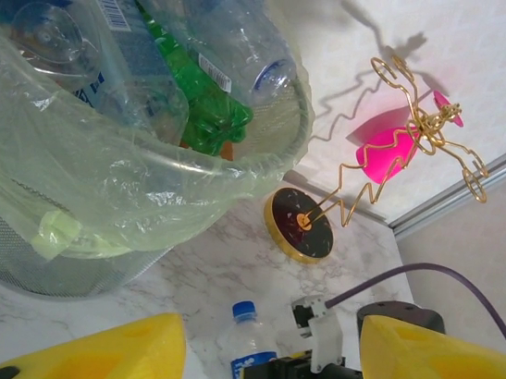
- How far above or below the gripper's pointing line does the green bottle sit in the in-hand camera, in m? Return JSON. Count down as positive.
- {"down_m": -0.005}
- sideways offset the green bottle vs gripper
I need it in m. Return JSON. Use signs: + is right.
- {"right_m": -0.043}
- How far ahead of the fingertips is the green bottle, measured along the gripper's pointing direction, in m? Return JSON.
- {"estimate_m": 0.204}
